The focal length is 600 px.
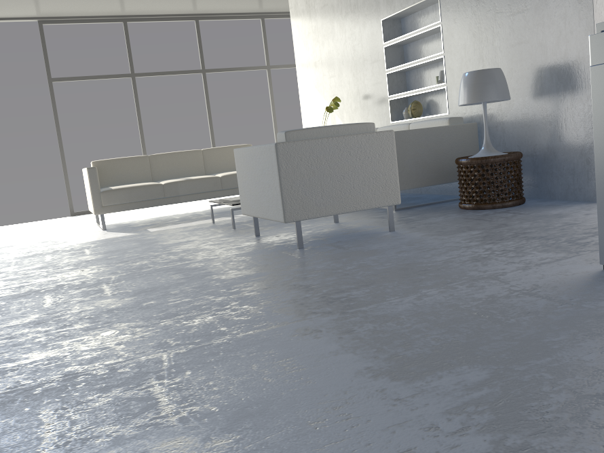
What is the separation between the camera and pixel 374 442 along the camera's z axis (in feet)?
3.66

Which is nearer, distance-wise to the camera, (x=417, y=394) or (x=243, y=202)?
(x=417, y=394)

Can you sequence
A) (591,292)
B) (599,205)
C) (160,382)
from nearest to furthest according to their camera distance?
(160,382) < (591,292) < (599,205)

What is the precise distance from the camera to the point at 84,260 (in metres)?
3.86

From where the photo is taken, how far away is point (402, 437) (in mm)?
1124

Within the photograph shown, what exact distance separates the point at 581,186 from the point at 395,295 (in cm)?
237

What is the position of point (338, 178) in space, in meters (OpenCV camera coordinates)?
(0.20, -0.27, 3.38)

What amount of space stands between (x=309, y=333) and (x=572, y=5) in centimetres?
306

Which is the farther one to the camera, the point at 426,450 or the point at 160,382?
the point at 160,382

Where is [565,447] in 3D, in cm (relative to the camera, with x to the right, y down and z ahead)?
(45, 38, 102)

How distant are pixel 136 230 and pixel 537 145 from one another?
131 inches

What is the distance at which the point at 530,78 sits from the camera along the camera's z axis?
13.6 feet

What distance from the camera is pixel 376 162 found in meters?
3.47

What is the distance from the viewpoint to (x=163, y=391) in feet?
4.89

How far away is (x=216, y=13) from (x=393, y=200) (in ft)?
19.0

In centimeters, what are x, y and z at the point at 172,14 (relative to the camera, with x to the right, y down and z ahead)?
(-174, -284, 812)

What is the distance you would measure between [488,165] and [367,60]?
257 centimetres

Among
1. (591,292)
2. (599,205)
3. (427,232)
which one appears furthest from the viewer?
(427,232)

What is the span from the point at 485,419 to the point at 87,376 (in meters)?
1.08

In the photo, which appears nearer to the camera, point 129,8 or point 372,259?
point 372,259

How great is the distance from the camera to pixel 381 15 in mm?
5764

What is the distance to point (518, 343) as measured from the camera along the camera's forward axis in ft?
5.02

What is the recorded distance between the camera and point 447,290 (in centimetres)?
212
